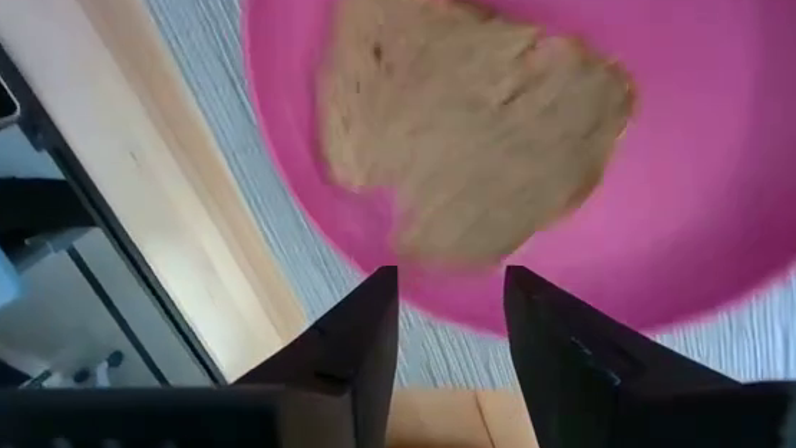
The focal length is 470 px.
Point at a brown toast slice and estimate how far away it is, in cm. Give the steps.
Position in the image: (462, 127)
Endpoints: (316, 83), (593, 190)
Span in pixels = √((593 - 316)² + (190 - 83)²) = 297 px
Real span ≈ 11.3 cm
Distance from the camera = focal length × real span / span in pixels = 470 × 11.3 / 297 = 17.9 cm
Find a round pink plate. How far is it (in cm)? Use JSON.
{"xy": [765, 214], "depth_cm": 15.1}
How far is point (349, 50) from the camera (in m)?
0.172
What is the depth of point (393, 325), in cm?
9.1
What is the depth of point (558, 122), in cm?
16.1
